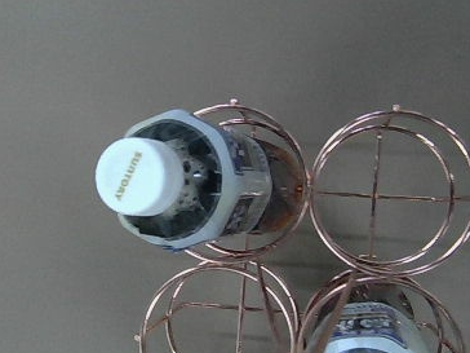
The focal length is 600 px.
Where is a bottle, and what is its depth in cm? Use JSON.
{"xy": [186, 182], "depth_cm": 26.9}
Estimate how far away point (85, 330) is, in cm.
47.0
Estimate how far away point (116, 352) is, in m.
0.468
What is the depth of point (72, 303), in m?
0.471
